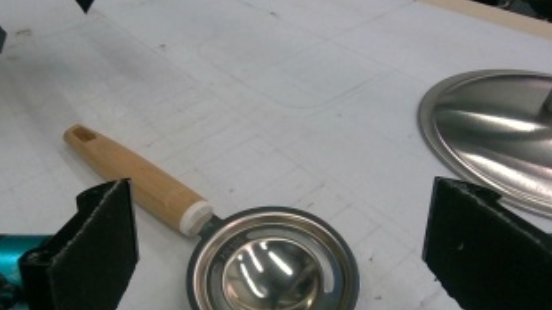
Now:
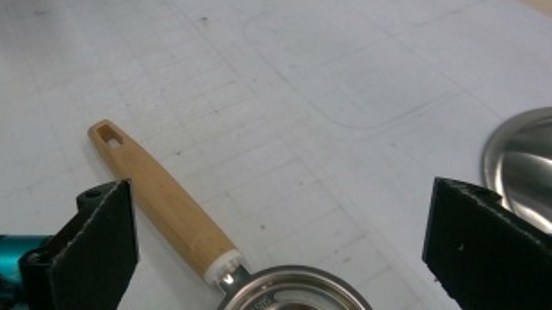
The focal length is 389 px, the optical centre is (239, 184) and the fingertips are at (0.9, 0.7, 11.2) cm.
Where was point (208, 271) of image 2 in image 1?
[182, 220]
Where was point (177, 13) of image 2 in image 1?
[138, 44]
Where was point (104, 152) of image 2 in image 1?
[79, 147]
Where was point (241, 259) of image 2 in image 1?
[212, 208]
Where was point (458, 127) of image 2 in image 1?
[393, 96]
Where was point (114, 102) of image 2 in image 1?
[86, 115]
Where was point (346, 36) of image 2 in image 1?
[288, 44]
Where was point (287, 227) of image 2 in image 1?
[253, 187]
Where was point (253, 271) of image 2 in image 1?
[224, 217]
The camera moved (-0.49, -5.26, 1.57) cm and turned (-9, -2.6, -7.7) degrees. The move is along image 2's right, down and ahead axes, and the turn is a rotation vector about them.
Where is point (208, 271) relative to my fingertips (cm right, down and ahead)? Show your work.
Same point in image 1: (182, 220)
Lens distortion: small
Without the rotation = (182, 220) rotated by (9, 2.6, 7.7) degrees = (200, 152)
Parallax in y = 152 - 271 = -119 px
Pixels from centre = 152 - 184 = -32 px
Depth = (focal length * move down - pixels from centre * move ahead) / parallax = (389 * (-5.26) - (-32) * 1.57) / (-119) = (-2046.14 - (-50.24)) / (-119) = -1995.9 / (-119) = 16.8 cm
Right of the camera = (x - centre x) * depth / focal length = (208 - 239) * 16.8 / 389 = -1.3 cm
Down from the camera = (y - centre y) * depth / focal length = (271 - 184) * 16.8 / 389 = 3.8 cm
Offset = (right, down, depth) - fingertips = (-1.3, 3.8, 16.8) - (0.9, 0.7, 11.2) = (-2.2, 3.1, 5.6) cm
Would the fingertips close on that exact spot? no
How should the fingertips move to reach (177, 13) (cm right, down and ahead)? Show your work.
Same point in image 1: (138, 44)
Lens distortion: small
Without the rotation = (138, 44) rotated by (9, 2.6, 7.7) degrees = (175, -40)
Parallax in y = -40 - 13 = -53 px
Pixels from centre = -40 - 184 = -224 px
Depth = (focal length * move down - pixels from centre * move ahead) / parallax = (389 * (-5.26) - (-224) * 1.57) / (-53) = (-2046.14 - (-351.68)) / (-53) = -1694.46 / (-53) = 32.0 cm
Right of the camera ~ -5.2 cm
Down from the camera ~ -14.3 cm
Offset = (right, down, depth) - fingertips = (-5.2, -14.3, 32.0) - (0.9, 0.7, 11.2) = (-6.1, -15.0, 20.8) cm
Would the fingertips close on that exact spot? no
